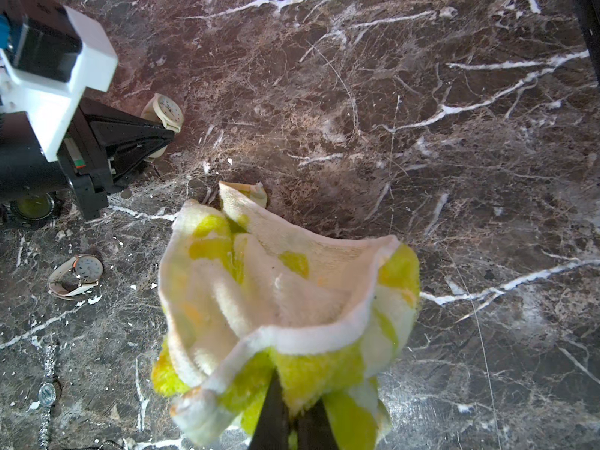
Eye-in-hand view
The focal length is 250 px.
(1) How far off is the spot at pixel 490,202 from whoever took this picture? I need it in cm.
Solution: I'd estimate 24.2cm.
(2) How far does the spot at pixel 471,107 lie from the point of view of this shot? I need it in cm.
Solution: Its depth is about 25.8cm.
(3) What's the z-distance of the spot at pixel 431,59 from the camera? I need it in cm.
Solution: I'd estimate 27.2cm.
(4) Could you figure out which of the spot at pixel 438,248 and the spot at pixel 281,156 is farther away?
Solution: The spot at pixel 281,156, I'd say.
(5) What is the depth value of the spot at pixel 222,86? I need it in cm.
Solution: 31.3cm or so.
